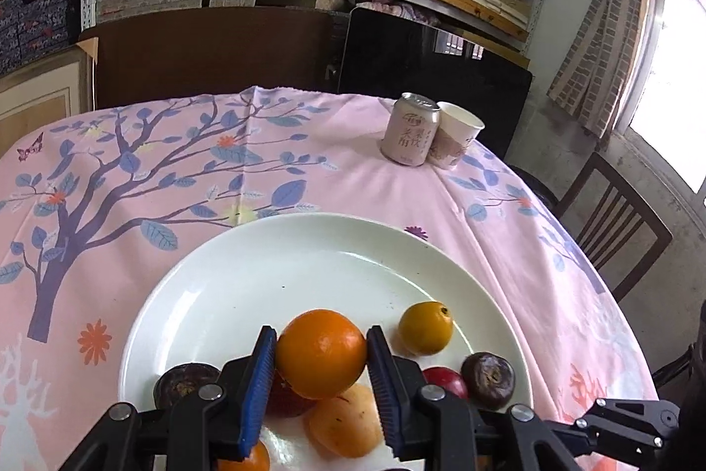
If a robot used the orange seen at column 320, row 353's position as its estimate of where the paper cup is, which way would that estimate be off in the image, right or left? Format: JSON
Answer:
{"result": "left"}
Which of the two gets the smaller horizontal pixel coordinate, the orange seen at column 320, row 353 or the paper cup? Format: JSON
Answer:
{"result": "the orange"}
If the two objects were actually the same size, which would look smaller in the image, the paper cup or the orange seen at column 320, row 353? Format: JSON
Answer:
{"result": "the paper cup"}
